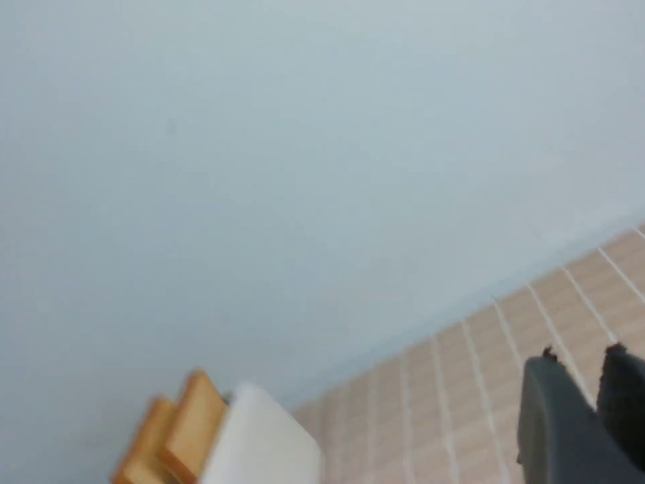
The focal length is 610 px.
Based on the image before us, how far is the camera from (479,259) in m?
0.824

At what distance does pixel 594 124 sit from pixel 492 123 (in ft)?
0.404

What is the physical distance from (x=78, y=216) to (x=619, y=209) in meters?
0.684

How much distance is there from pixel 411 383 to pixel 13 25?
0.623 metres

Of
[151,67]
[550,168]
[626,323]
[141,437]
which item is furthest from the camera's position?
[550,168]

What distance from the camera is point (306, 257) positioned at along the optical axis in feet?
2.660

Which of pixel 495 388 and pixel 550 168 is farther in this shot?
pixel 550 168

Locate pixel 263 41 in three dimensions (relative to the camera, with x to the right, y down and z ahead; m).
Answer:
(-0.065, -0.220, 0.678)

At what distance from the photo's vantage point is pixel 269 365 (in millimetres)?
902

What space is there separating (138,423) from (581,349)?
66.1cm

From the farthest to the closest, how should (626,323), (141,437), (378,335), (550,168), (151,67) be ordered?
(378,335) → (550,168) → (151,67) → (626,323) → (141,437)

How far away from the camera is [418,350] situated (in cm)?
84.7

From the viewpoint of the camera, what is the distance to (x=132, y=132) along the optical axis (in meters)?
0.725

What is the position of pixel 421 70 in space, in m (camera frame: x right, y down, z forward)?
(0.113, -0.195, 0.696)

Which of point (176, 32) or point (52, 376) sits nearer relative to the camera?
point (176, 32)

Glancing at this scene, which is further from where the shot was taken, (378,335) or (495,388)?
(378,335)

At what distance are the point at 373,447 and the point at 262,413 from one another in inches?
6.36

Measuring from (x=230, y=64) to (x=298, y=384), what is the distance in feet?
1.557

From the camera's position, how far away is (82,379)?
903 mm

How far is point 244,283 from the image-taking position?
0.828 meters

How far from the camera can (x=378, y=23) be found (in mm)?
670

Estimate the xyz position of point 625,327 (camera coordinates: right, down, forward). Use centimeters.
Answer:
(31.1, 8.8, 61.7)

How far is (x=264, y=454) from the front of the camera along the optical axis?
0.603m
